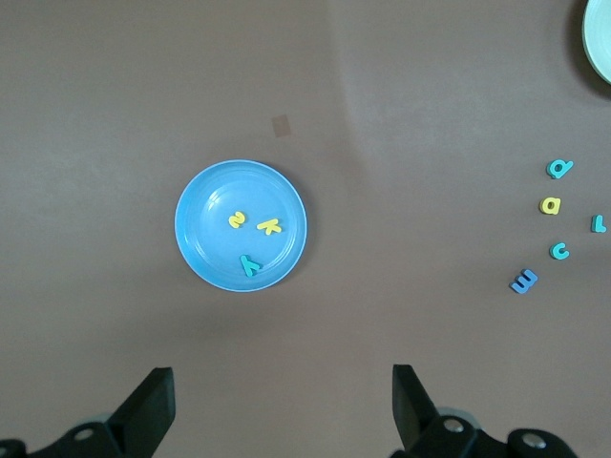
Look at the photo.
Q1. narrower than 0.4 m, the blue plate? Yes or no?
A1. Yes.

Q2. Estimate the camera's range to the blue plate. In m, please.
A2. 0.572 m.

